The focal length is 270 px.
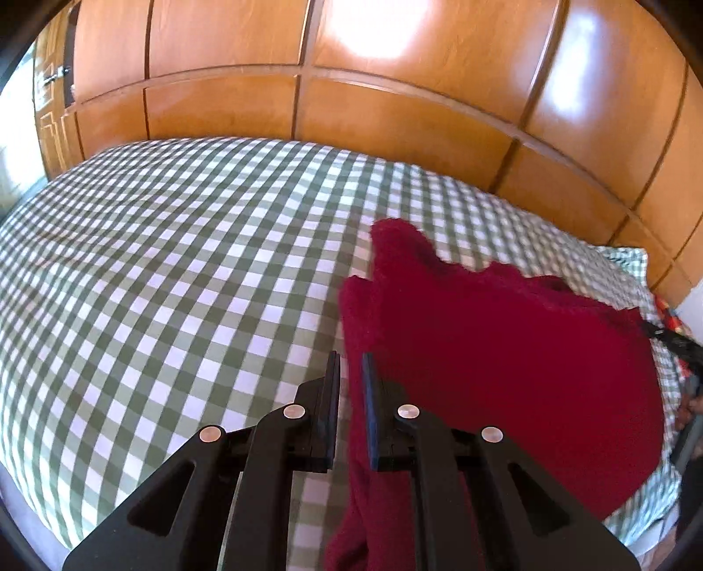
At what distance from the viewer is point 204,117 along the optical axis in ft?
1.33

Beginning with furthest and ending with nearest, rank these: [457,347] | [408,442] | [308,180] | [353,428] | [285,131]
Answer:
[285,131] → [308,180] → [457,347] → [353,428] → [408,442]

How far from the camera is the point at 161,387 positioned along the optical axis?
0.460 ft

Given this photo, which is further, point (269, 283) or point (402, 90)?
point (402, 90)

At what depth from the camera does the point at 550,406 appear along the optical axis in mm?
160

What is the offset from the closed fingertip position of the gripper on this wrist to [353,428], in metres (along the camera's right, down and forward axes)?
(0.003, 0.041, 0.010)

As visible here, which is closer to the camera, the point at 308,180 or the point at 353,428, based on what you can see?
the point at 353,428

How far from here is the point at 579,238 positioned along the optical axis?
1.483ft

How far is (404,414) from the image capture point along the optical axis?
76 millimetres

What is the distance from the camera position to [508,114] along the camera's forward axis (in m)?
0.33

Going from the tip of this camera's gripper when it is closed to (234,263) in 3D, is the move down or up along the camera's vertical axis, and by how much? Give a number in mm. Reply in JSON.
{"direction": "up", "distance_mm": 61}

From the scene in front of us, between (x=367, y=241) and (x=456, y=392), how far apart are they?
16.3cm

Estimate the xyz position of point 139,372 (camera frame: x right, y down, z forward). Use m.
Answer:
(-0.147, 0.055, 0.141)

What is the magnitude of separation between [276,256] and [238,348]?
0.09 m

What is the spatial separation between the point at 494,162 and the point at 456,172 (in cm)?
7.8

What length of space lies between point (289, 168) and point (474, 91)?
1.092 feet

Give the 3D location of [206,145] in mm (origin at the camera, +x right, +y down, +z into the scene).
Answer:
(-232, -241, 346)

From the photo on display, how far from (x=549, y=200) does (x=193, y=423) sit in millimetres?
642

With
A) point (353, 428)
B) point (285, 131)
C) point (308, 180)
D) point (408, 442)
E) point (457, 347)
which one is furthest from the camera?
point (285, 131)

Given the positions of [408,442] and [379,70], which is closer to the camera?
[408,442]

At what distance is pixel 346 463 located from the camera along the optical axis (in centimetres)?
13.5

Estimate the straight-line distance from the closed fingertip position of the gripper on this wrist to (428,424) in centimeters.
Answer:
6.4

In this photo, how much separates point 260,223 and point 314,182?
97 millimetres

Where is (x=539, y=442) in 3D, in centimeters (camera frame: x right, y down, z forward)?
(14.3, 11.1, 14.3)

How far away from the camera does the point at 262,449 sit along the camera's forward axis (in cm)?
6.0

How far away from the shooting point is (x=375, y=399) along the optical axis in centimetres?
8.7

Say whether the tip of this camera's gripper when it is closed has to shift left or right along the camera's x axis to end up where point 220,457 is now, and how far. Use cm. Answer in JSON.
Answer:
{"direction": "left", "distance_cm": 3.5}
